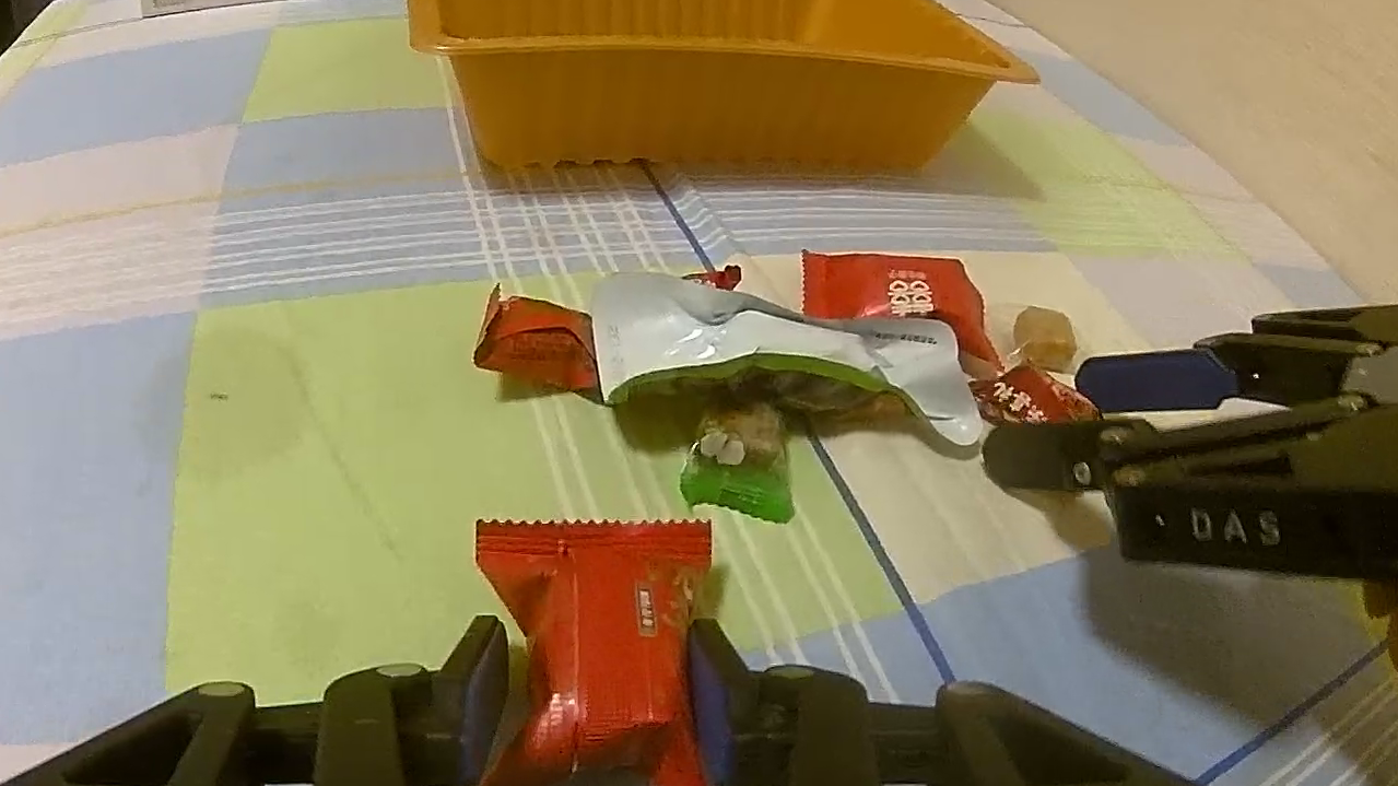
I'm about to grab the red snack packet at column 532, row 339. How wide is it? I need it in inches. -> 0.9 inches
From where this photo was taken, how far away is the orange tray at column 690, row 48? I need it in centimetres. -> 27.2 centimetres
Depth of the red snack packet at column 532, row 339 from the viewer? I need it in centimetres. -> 22.3 centimetres
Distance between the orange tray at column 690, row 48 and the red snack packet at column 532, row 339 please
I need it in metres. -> 0.134 metres
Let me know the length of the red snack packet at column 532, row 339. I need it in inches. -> 1.3 inches
